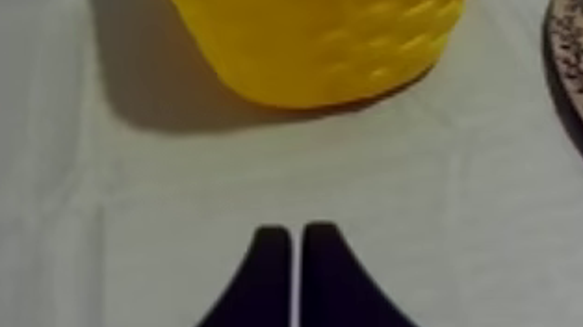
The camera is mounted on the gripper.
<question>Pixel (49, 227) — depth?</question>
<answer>35.8cm.</answer>
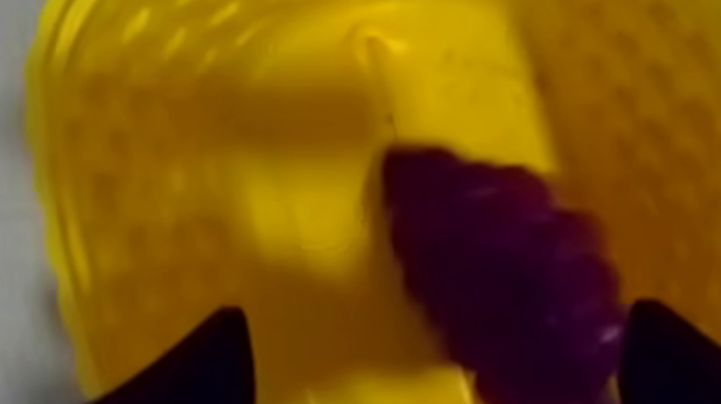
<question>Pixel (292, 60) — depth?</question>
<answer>27.8cm.</answer>
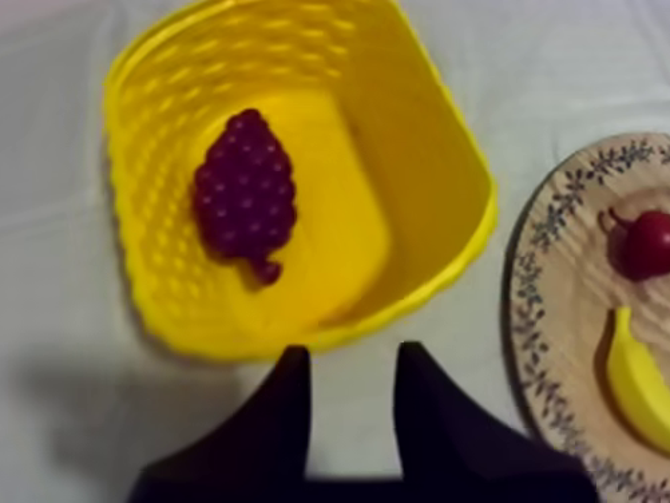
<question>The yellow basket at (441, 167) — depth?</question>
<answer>30.0cm.</answer>
